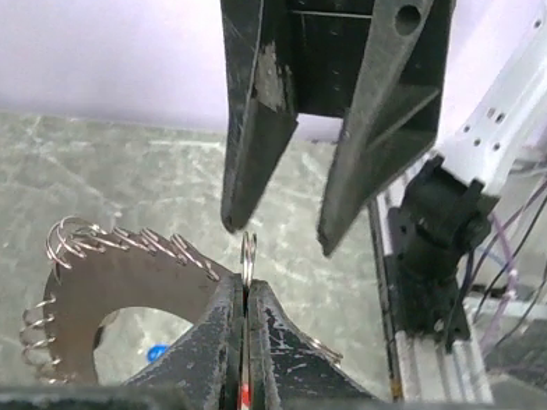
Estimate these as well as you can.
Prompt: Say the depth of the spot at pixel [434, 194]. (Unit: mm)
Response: 545

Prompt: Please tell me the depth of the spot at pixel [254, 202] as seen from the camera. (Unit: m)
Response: 0.207

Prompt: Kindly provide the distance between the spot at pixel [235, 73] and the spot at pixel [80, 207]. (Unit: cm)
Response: 53.1

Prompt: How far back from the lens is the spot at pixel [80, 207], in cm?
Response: 67.7

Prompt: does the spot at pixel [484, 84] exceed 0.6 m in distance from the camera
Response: Yes

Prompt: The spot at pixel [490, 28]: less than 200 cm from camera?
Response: Yes

